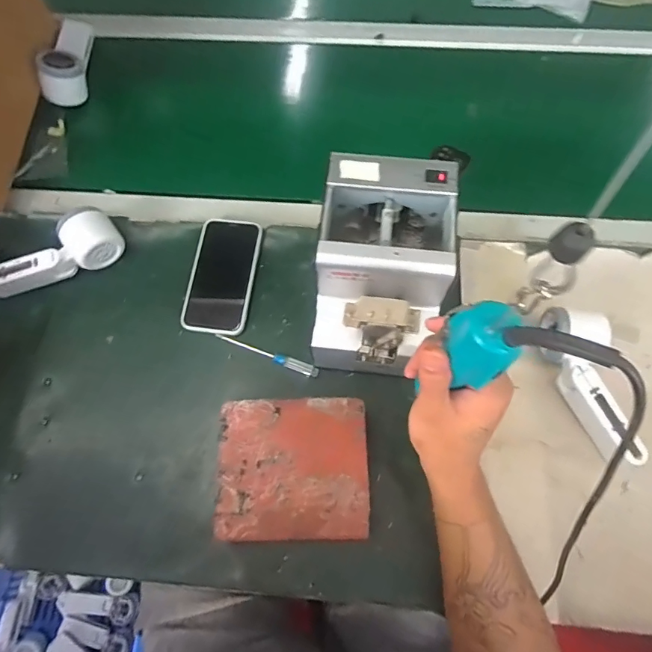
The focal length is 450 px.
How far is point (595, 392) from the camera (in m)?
0.434
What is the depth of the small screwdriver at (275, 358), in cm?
51.3
